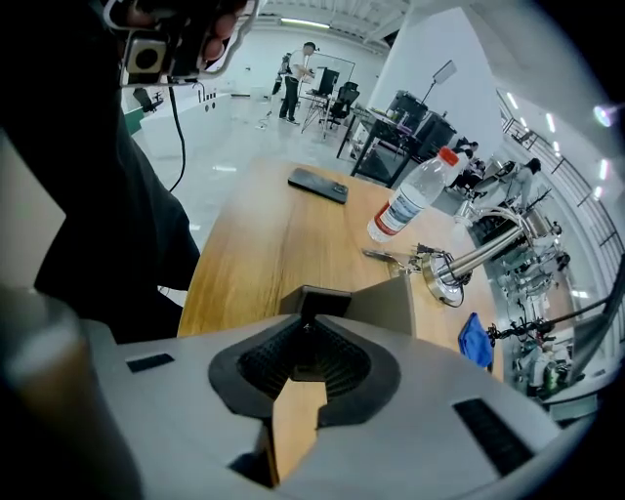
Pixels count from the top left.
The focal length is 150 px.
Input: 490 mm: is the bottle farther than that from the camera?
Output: no
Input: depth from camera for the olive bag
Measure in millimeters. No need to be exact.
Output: I'd need a view that shows the olive bag, and this one doesn't.
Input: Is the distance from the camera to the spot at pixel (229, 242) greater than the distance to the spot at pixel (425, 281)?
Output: no
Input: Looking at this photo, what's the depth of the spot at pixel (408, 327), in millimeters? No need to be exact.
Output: 76 mm or so.
